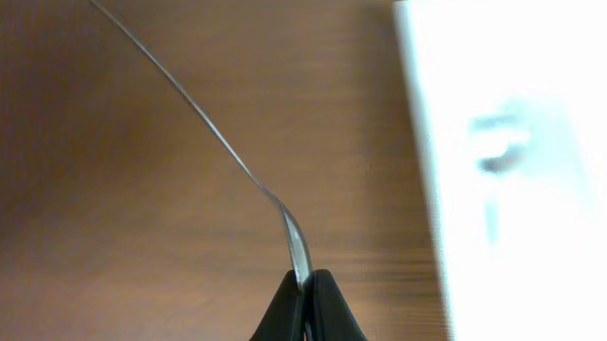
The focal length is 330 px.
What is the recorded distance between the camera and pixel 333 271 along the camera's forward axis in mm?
226

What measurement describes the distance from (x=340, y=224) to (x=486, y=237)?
0.329ft

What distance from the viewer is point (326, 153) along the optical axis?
0.824ft

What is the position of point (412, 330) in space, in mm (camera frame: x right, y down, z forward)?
(71, 104, 210)

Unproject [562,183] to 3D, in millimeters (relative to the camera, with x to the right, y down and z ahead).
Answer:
(182, 9, 223)

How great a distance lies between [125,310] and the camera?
0.24m

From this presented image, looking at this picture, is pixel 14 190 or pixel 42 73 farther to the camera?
pixel 42 73

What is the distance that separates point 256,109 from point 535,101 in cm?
21.4

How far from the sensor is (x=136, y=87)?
29.1 cm

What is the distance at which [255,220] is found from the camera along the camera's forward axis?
0.797ft

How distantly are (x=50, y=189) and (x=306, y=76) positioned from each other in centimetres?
23.0

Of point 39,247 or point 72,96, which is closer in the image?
point 39,247

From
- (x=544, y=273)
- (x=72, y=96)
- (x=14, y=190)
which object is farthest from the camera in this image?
(x=72, y=96)

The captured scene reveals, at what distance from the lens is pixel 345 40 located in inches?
10.95

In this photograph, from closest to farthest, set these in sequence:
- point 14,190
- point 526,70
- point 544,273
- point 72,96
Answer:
point 544,273 → point 526,70 → point 14,190 → point 72,96

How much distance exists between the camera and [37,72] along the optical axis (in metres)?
0.31

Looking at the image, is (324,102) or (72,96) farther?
(72,96)

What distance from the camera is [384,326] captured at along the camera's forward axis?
0.699ft

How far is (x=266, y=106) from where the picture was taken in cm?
26.9

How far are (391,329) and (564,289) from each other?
0.377ft

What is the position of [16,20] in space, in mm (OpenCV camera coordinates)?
(-285, -149, 332)

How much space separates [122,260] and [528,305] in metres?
0.28

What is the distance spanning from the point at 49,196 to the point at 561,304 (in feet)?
1.26
